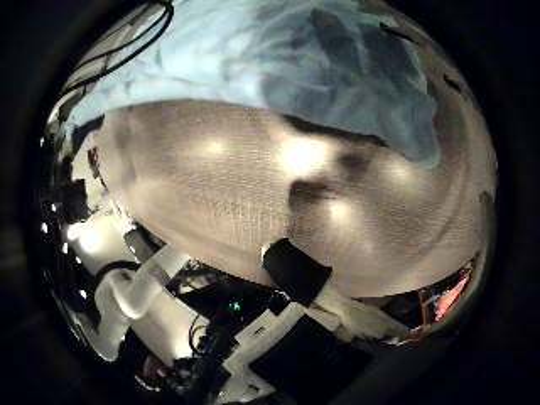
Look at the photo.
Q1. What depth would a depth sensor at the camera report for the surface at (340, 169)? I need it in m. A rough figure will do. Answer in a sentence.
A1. It's 0.08 metres away.

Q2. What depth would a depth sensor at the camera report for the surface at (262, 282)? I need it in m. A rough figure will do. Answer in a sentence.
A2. It's 0.17 metres away.

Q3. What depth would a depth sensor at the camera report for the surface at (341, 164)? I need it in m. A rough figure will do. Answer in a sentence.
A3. It's 0.07 metres away.

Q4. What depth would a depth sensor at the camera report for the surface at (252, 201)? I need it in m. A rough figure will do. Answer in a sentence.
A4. It's 0.11 metres away.

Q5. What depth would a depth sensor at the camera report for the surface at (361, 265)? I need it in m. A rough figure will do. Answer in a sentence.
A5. It's 0.10 metres away.

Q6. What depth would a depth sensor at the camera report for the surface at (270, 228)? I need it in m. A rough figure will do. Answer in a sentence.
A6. It's 0.12 metres away.

